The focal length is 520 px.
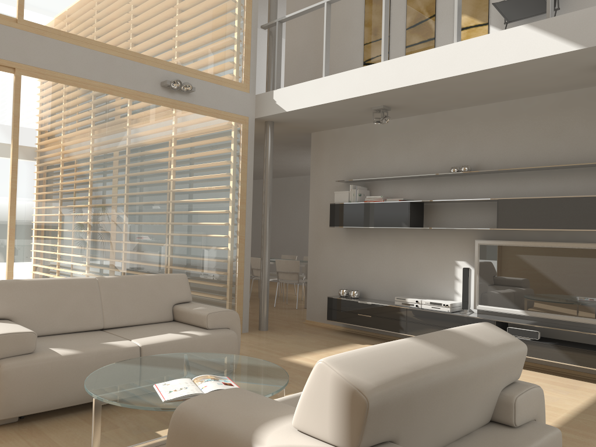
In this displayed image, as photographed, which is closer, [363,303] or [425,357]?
[425,357]

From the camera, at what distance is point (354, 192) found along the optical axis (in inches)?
254

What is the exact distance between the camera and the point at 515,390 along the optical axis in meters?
2.32

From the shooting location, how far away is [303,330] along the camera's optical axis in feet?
21.9

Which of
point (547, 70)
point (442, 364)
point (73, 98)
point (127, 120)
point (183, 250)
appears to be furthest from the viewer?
point (183, 250)

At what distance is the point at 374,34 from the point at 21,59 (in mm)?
4104

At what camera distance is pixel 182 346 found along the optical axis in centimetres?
398

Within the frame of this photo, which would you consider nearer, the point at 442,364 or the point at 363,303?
the point at 442,364

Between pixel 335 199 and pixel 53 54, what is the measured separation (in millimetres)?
3537

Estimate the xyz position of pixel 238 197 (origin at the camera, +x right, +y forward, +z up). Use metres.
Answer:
(-0.73, 6.37, 0.33)

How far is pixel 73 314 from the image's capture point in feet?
13.2

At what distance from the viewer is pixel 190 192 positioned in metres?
5.87

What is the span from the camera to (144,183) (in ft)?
17.9

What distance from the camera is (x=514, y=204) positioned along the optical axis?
4.99 meters

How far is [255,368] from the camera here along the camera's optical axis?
3.35 m

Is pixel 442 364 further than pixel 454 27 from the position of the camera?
No

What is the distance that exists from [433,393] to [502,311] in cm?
379

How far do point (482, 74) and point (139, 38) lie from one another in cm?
345

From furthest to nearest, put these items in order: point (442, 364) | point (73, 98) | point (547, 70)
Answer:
1. point (73, 98)
2. point (547, 70)
3. point (442, 364)

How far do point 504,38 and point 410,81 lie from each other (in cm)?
92

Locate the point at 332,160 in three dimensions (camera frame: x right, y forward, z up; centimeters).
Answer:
(47, 706, 86)

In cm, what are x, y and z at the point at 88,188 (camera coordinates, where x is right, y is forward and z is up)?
(-205, 504, 34)

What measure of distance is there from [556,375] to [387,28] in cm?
375
